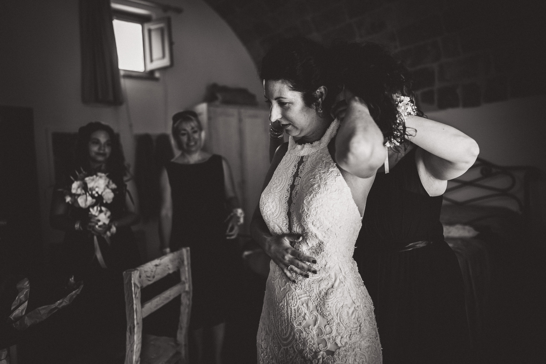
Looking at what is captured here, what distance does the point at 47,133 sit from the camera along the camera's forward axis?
4160 millimetres

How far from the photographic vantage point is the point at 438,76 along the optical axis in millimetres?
4469

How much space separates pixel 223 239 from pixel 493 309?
2.38 m

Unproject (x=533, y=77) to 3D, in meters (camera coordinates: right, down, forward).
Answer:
(2.68, -1.07, 3.78)

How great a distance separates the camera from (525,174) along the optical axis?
12.7 feet

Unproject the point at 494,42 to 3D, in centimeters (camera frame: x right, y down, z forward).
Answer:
(236, -149, 391)

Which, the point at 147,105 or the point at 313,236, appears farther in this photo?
the point at 147,105

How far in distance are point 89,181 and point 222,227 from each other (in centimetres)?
104

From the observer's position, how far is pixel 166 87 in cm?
523

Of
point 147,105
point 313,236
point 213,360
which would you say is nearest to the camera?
point 313,236

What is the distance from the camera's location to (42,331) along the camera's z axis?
1608 millimetres

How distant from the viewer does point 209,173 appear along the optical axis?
3057 mm

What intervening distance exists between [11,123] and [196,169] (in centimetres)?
236

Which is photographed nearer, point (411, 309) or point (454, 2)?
point (411, 309)

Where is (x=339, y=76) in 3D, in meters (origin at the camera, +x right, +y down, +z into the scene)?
(0.23, -0.36, 1.26)

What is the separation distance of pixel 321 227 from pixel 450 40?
153 inches

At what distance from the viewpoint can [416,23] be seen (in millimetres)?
4285

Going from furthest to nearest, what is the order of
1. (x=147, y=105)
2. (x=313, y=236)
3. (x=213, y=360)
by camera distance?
1. (x=147, y=105)
2. (x=213, y=360)
3. (x=313, y=236)

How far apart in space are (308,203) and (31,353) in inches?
57.2

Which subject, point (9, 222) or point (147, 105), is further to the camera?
point (147, 105)

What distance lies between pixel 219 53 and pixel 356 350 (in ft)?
18.0

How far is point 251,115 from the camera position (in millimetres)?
5625

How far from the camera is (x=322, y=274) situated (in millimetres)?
1265
